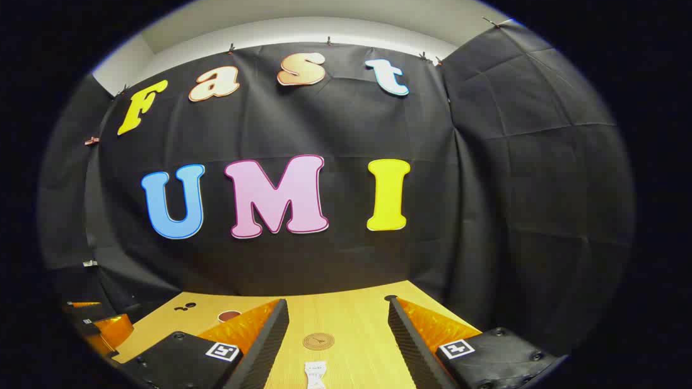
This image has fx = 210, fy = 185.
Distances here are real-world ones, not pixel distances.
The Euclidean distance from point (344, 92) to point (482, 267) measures 99.7 centimeters.
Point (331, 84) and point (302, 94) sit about 13.7 centimeters from each other.
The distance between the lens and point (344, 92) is 76.0 centimeters.
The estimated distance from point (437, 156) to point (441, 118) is 24.2 centimeters.
